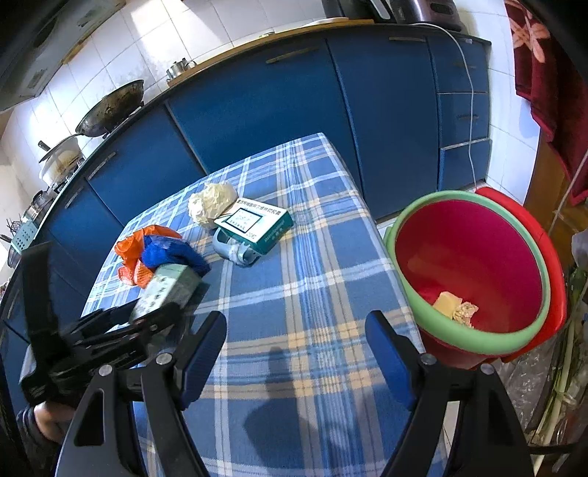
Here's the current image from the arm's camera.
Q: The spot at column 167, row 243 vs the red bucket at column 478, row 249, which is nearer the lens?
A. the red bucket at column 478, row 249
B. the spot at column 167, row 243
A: B. the spot at column 167, row 243
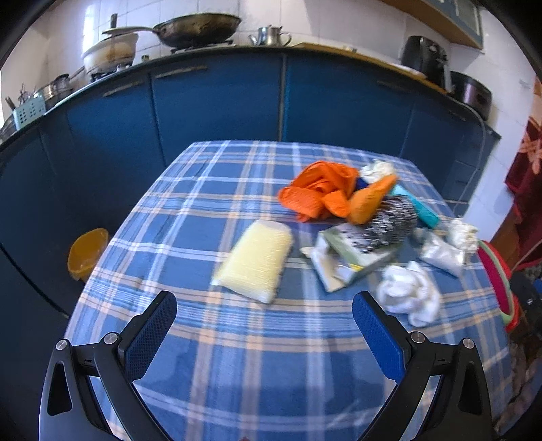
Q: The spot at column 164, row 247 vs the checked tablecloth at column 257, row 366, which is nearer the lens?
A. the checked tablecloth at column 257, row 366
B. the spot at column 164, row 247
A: A. the checked tablecloth at column 257, row 366
